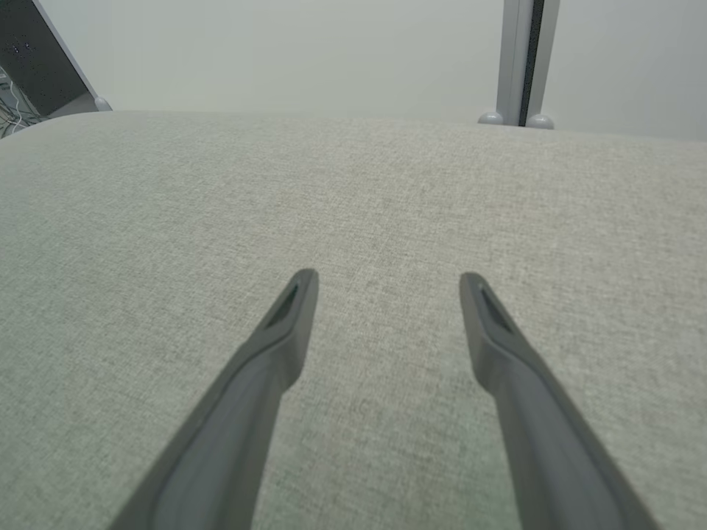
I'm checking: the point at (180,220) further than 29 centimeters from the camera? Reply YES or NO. NO
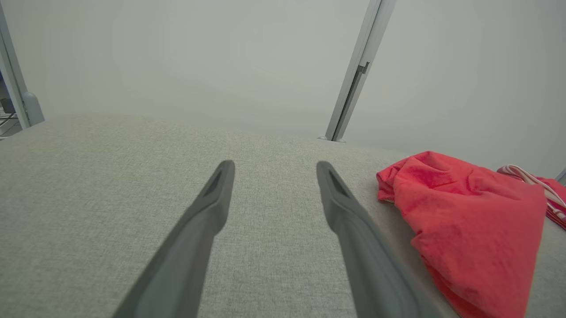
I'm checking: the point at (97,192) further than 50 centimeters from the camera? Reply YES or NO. NO
